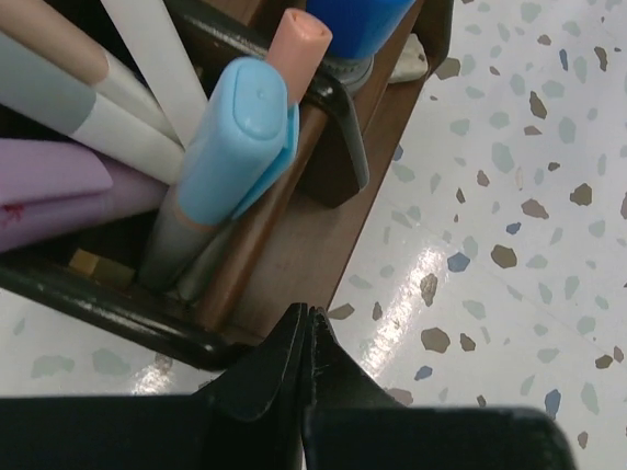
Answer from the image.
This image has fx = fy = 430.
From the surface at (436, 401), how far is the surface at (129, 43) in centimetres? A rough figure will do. ~23 cm
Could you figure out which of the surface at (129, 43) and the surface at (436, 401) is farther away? I think the surface at (436, 401).
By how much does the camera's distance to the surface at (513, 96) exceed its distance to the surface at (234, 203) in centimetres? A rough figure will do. I'd say 19 cm.
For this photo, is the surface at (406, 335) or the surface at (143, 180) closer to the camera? the surface at (143, 180)
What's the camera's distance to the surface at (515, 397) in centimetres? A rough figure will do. Maybe 25 cm.
